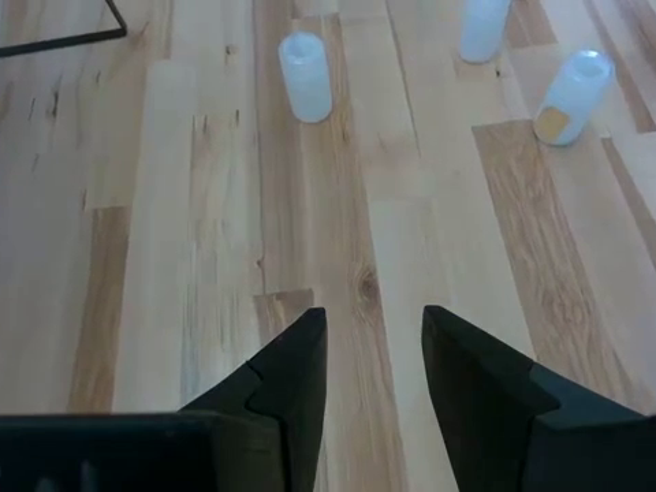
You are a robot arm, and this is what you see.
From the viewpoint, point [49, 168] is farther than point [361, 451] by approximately 4 in.
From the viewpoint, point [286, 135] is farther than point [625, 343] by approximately 3 in.
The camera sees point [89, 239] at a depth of 13 in.
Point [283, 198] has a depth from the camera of 13 in.
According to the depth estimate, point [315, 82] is 13 in from the camera.
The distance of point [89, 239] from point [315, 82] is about 8 in.
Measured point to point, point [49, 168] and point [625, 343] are 17 in apart.
